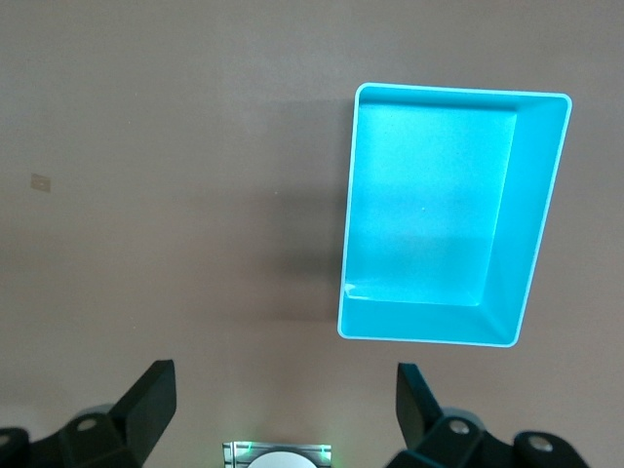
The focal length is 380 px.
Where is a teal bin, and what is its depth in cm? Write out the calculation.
Position in the image: (453, 166)
Endpoints: (347, 207), (544, 222)
Span in the image = sqrt((544 - 347)^2 + (222 - 207)^2) = 198 px
Real span ≈ 25.1 cm
Distance from the camera = focal length * real span / span in the image = 380 * 25.1 / 198 = 48.2 cm
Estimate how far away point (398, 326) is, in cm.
52.4
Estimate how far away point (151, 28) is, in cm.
49.6
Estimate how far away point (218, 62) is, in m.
0.505
